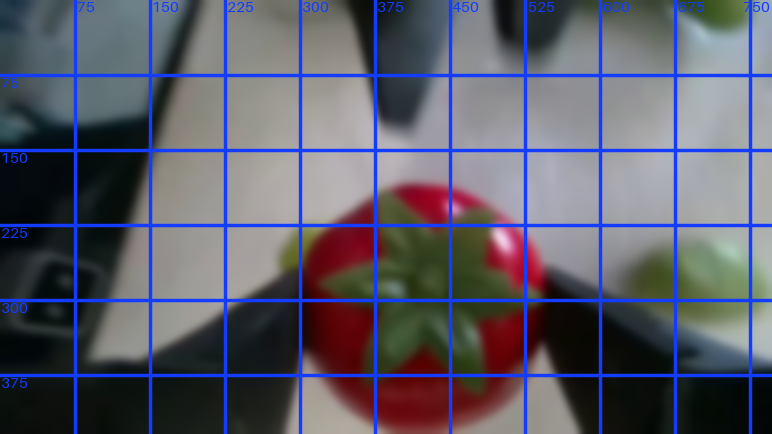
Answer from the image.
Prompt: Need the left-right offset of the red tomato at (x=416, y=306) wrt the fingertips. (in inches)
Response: Left: 0.2 inches.

